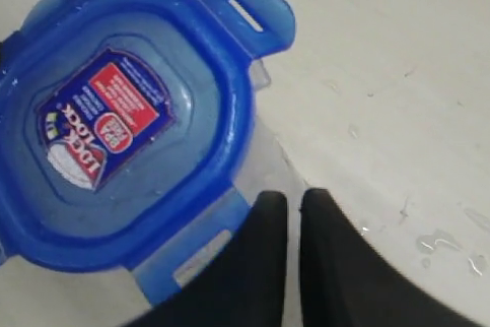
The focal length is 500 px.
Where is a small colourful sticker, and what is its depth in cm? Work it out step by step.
Location: (111, 110)
Opposite edges: (50, 163), (153, 72)
Size in the image = √((153 - 50)² + (163 - 72)²) = 137 px
True size ≈ 4.0 cm
Distance from the camera = focal length · true size / size in the image = 500 · 4.0 / 137 = 14.6 cm
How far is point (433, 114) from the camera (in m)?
0.30
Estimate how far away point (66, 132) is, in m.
0.15
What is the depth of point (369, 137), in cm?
30.6
